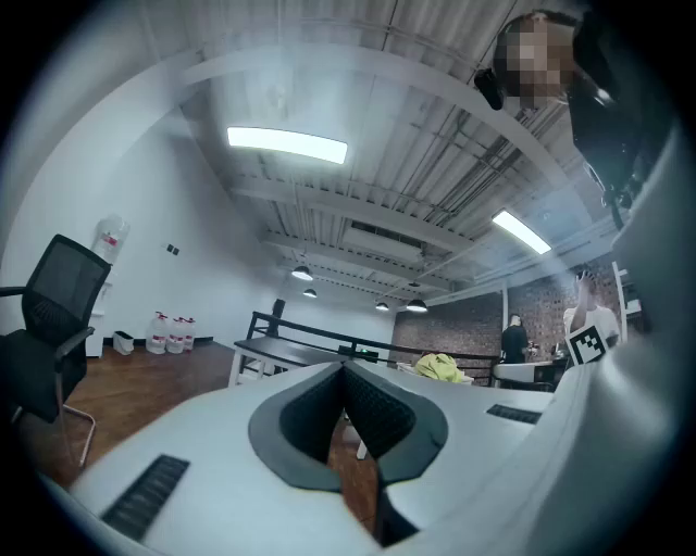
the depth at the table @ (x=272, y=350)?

121.2 cm

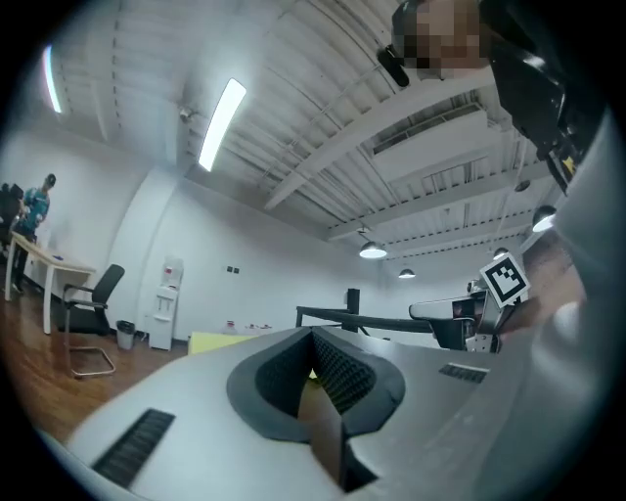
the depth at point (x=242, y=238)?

249.2 cm

